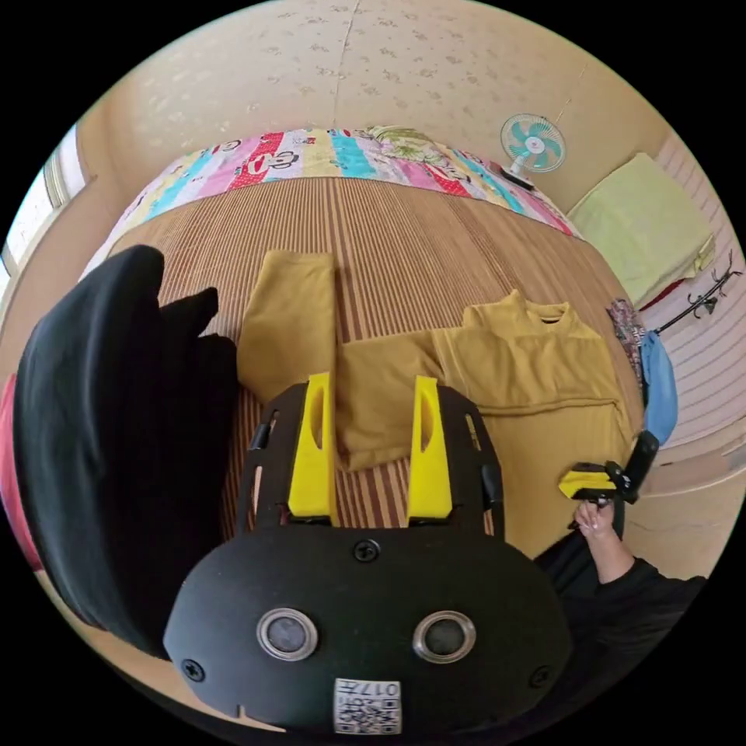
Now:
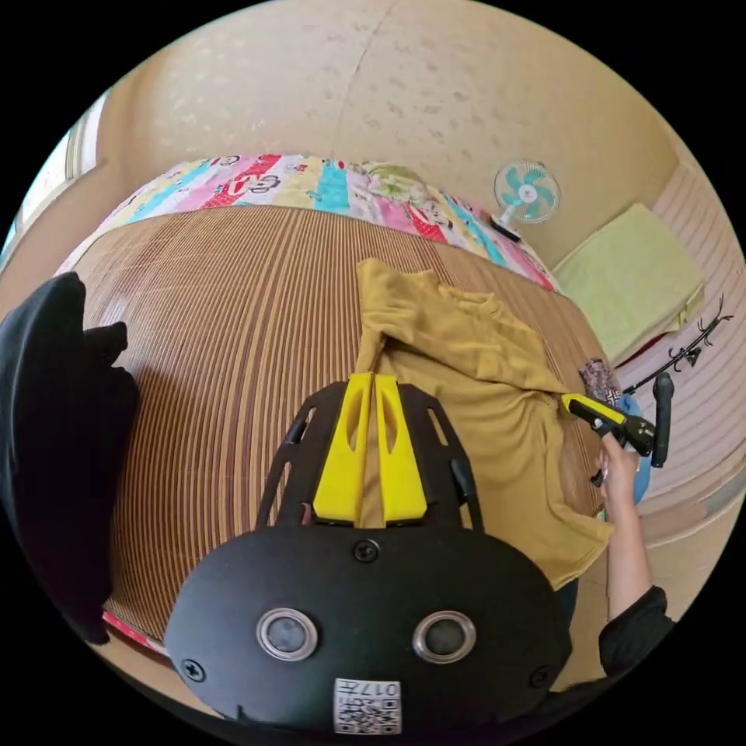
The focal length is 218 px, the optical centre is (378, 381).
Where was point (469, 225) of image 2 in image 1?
[484, 178]
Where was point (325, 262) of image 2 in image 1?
[378, 223]
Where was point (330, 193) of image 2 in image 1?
[351, 160]
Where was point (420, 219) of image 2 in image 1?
[440, 176]
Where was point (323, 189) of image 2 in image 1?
[343, 158]
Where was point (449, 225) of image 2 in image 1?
[467, 179]
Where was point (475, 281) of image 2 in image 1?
[505, 230]
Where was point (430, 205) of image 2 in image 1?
[444, 162]
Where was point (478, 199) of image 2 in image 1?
[486, 151]
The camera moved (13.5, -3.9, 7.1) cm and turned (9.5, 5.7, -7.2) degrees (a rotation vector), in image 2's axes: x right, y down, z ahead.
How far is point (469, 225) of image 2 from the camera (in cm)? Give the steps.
Match in image 1: (484, 178)
Lens distortion: too large to triangulate
Depth by eye ≈ 109.8 cm
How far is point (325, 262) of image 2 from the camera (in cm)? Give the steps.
Match in image 1: (378, 223)
Lens distortion: too large to triangulate
Depth by eye ≈ 51.8 cm
